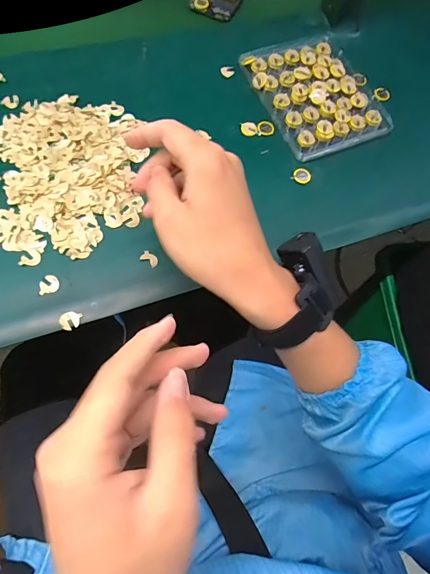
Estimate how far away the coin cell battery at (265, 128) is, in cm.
44.7
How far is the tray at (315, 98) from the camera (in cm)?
46.3
